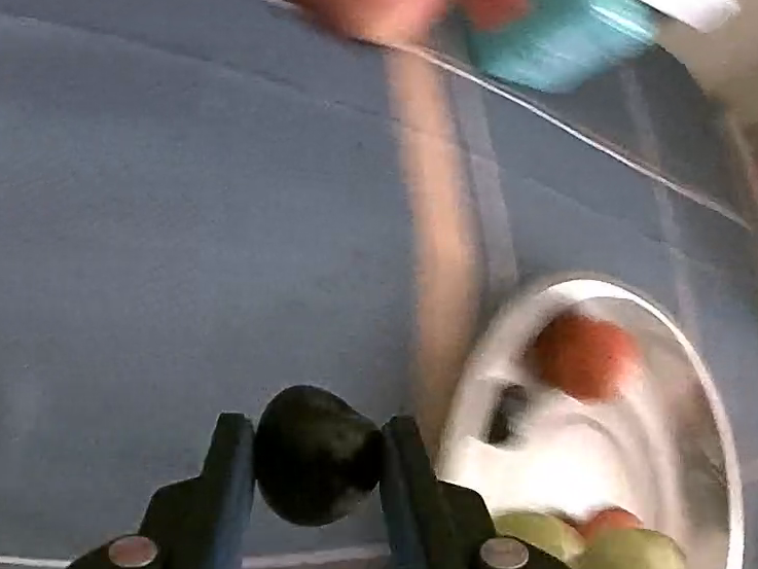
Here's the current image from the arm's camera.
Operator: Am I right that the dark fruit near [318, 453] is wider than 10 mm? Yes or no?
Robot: Yes
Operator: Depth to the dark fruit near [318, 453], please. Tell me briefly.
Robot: From the viewpoint of this photo, the dark fruit near [318, 453] is 117 mm away.
